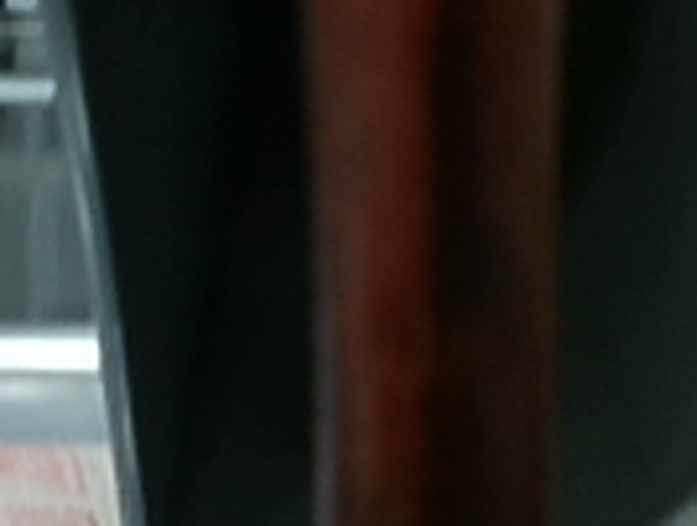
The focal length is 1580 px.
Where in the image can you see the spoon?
(418, 143)

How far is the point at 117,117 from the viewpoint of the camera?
117 mm

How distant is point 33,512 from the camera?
255 mm

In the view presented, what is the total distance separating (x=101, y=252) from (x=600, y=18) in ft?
0.24

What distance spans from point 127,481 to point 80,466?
0.353ft

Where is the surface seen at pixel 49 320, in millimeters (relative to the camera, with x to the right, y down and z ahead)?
(-34, 7, 182)

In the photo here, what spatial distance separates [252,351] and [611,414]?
0.04 meters

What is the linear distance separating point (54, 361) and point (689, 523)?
78mm

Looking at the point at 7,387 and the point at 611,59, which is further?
the point at 7,387

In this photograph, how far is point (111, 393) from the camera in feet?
0.42

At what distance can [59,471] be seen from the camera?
24.4cm

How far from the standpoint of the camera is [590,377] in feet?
0.51

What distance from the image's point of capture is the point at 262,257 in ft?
0.59

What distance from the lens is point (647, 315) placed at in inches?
5.85

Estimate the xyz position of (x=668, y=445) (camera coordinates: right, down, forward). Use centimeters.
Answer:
(2.8, 1.6, 14.0)

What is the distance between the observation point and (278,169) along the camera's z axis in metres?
0.19
